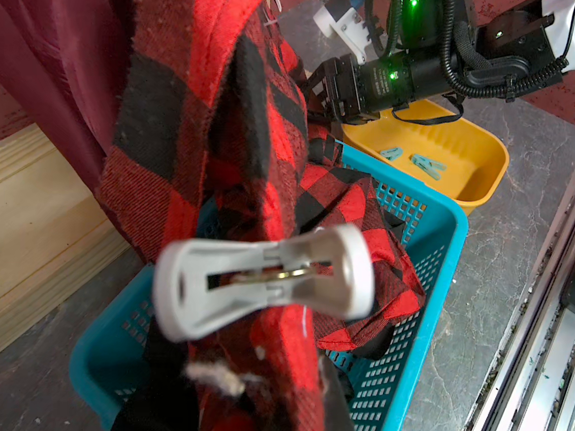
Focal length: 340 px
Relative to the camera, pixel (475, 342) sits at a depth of 41.7 centimetres.
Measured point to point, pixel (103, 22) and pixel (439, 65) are 28.1 centimetres apart.
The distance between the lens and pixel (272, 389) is 7.1 centimetres.
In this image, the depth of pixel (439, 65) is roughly 31.2 centimetres.
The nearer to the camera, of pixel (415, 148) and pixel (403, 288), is pixel (403, 288).
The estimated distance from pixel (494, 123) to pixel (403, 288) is 47.6 centimetres.
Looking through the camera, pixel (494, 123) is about 62.1 centimetres away.
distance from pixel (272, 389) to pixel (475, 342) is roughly 43.1 centimetres
